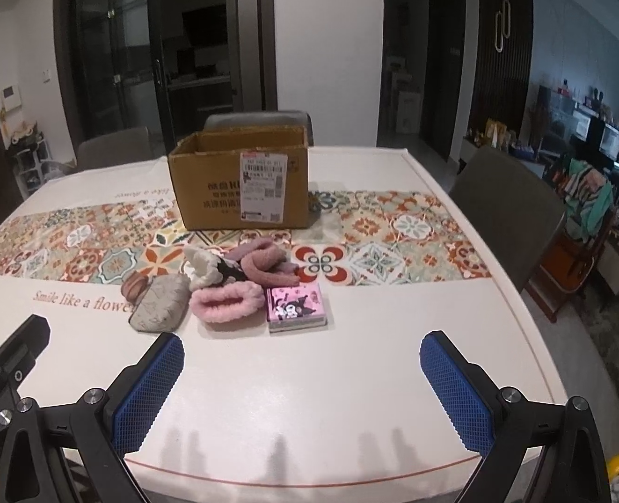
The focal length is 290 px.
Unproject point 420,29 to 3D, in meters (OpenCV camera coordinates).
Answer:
(1.418, -2.778, 2.624)

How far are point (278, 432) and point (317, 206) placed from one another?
42.9 centimetres

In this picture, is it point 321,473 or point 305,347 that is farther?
point 305,347

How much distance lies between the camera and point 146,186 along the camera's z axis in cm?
68.2

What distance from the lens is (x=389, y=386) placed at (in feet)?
0.936

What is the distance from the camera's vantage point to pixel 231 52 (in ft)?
4.814

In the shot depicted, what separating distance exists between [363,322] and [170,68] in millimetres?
4143

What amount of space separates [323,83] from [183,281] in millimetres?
1448

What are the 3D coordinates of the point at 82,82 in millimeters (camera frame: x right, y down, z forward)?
(-1607, -1204, 1297)

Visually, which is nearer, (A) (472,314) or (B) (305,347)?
(B) (305,347)

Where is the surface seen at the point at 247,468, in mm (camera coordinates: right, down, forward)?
(-57, 207, 214)

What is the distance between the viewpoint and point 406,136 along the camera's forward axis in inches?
135.55

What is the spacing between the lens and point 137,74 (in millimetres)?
1362

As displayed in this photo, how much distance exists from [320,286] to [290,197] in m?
0.158

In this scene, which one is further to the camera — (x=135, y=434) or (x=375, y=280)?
(x=375, y=280)

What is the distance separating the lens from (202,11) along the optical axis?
2.461 m

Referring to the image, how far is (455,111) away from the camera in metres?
2.452

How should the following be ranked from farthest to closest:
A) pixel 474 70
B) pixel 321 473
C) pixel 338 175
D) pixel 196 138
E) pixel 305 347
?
pixel 474 70 > pixel 338 175 > pixel 196 138 > pixel 305 347 > pixel 321 473

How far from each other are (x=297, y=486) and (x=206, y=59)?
4123mm

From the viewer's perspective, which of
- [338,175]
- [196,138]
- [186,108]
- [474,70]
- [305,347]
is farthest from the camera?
[186,108]

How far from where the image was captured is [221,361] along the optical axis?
1.014 feet

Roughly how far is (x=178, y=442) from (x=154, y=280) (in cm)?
25.0

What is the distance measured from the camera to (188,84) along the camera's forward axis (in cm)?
287.0
